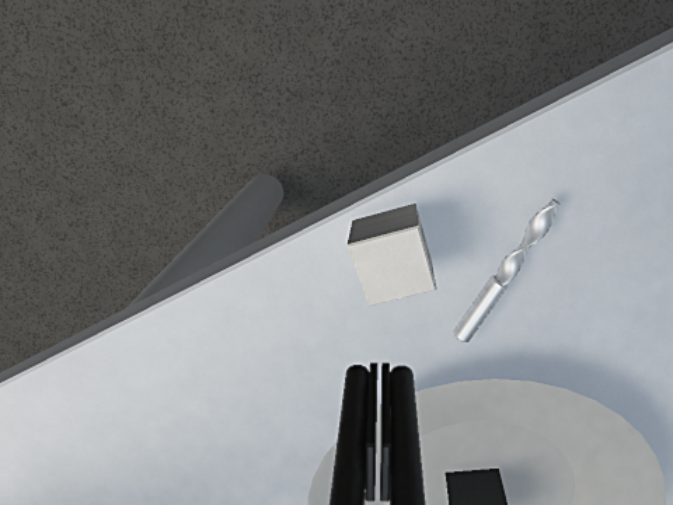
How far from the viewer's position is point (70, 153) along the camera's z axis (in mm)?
1249

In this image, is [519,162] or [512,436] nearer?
[519,162]

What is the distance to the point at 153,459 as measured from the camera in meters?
0.340

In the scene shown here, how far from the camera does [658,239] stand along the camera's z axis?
0.241m

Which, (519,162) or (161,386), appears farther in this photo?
(161,386)

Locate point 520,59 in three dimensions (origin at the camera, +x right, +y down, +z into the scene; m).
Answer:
(0.407, -0.425, 1.044)

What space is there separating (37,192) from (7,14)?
0.408 metres

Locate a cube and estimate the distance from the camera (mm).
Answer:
(391, 256), 224 mm

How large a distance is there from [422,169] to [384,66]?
0.922 m

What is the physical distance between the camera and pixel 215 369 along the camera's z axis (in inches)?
11.96

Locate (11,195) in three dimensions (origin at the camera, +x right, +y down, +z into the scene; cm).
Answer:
(-81.7, -14.4, 131.2)

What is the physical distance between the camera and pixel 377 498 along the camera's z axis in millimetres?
329

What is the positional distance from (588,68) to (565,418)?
1.003 meters

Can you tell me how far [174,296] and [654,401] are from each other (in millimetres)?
292

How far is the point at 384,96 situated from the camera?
3.637 feet

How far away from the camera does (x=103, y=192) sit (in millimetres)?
1282

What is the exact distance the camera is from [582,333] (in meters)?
0.268
